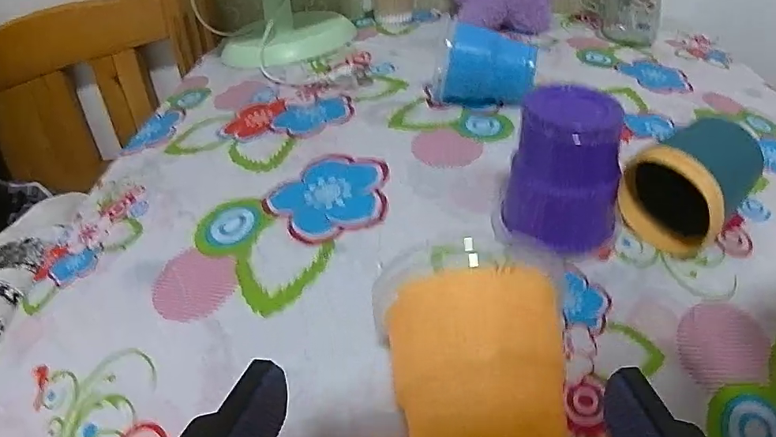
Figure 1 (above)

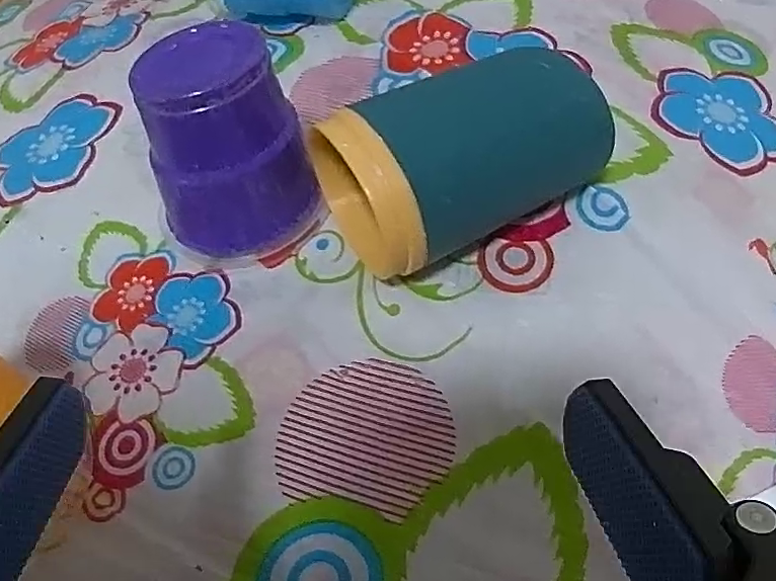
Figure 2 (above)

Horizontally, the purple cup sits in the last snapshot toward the left.
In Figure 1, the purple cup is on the right.
